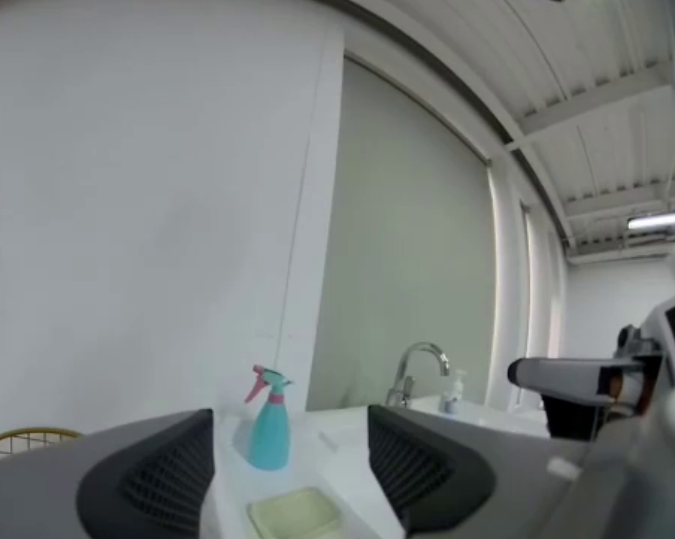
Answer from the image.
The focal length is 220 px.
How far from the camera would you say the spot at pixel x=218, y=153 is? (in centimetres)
about 47.5 centimetres
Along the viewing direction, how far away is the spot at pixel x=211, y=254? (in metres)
about 0.432 metres
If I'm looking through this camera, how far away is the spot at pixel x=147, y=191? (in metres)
about 0.374 metres
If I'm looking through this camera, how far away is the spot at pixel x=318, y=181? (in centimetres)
about 61.6 centimetres
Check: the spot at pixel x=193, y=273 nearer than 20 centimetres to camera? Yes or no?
no
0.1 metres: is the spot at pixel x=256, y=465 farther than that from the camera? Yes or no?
yes
